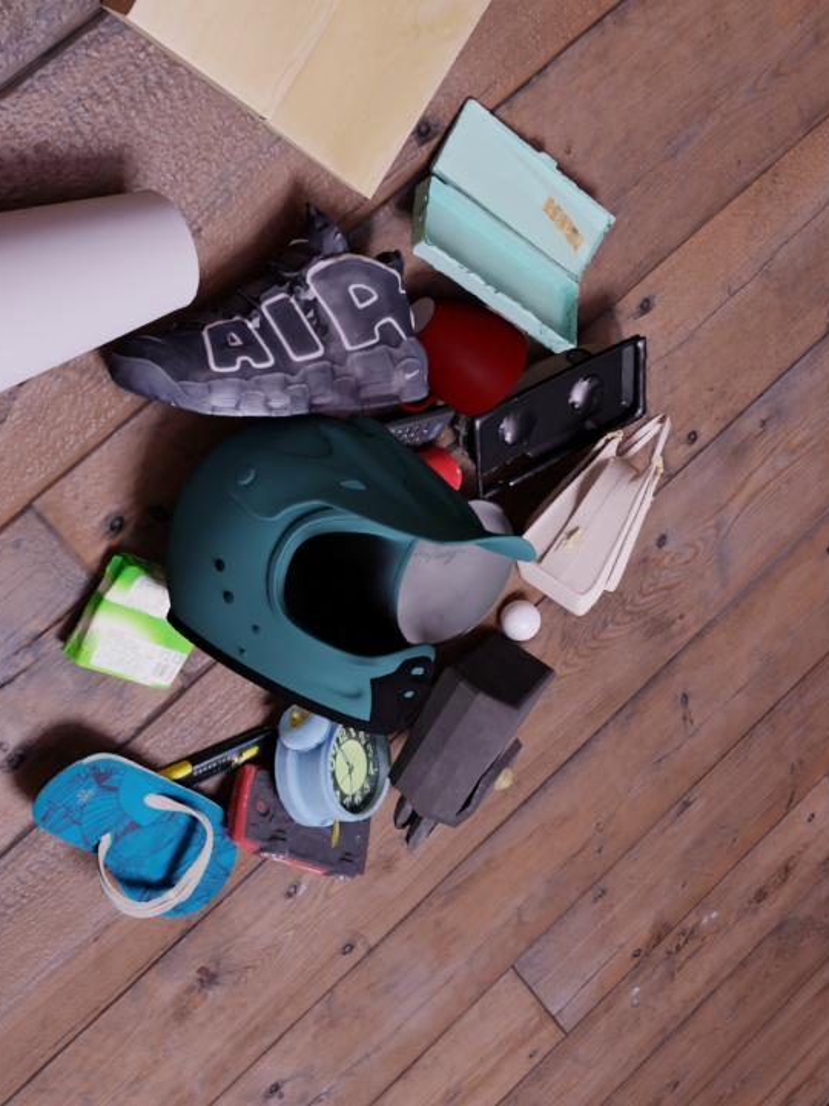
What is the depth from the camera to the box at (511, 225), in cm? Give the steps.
Edge pixels: (416, 188), (578, 308)
Real size parallel to the image plane ≈ 16.5 cm
Apparent size = √((578 − 416)² + (308 − 188)²) = 202 px
Focal length ≈ 1410 px
Depth = focal length × real size ÷ apparent size = 1410 × 16.5 ÷ 202 = 115.2 cm
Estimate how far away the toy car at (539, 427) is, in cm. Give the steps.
Edge pixels: (469, 458), (646, 360)
Real size parallel to the image plane ≈ 18.1 cm
Apparent size = √((646 − 469)² + (458 − 360)²) = 202 px
Depth = focal length × real size ÷ apparent size = 1410 × 18.1 ÷ 202 = 126.3 cm
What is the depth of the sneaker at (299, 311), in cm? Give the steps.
Edge pixels: (107, 367), (424, 347)
Real size parallel to the image plane ≈ 23.4 cm
Apparent size = √((424 − 107)² + (367 − 347)²) = 318 px
Depth = focal length × real size ÷ apparent size = 1410 × 23.4 ÷ 318 = 103.8 cm
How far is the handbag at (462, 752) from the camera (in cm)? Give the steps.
Edge pixels: (521, 647), (409, 847)
Real size parallel to the image plane ≈ 22.0 cm
Apparent size = √((521 − 409)² + (847 − 647)²) = 229 px
Depth = focal length × real size ÷ apparent size = 1410 × 22.0 ÷ 229 = 135.5 cm
